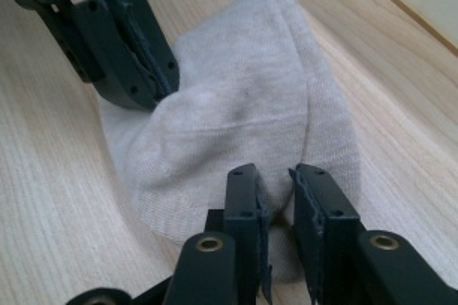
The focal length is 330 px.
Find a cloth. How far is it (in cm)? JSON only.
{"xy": [256, 111], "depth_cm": 9.7}
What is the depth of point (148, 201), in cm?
9.7
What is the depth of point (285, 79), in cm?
9.7
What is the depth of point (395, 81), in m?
0.148
